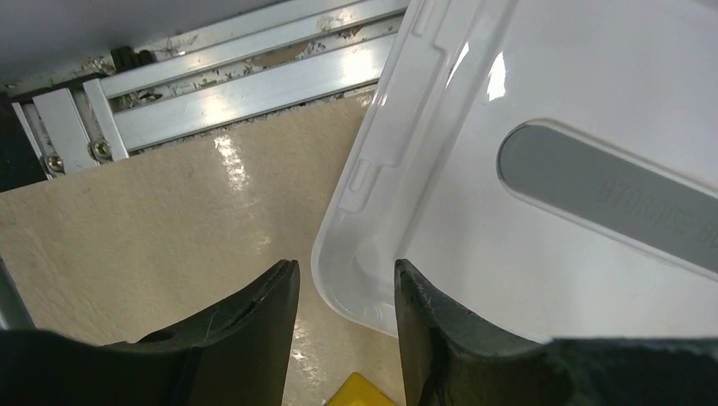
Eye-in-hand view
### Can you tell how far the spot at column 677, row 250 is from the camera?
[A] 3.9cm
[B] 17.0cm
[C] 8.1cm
[B]

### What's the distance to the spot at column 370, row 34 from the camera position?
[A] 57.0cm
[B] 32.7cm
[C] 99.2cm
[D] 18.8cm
[D]

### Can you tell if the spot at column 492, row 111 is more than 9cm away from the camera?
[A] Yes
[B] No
[A]

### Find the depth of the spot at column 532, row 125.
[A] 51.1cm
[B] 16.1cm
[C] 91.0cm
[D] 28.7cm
[B]

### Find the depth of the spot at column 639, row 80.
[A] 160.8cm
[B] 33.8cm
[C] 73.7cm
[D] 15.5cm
[D]

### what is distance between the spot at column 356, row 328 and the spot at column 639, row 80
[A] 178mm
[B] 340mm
[A]

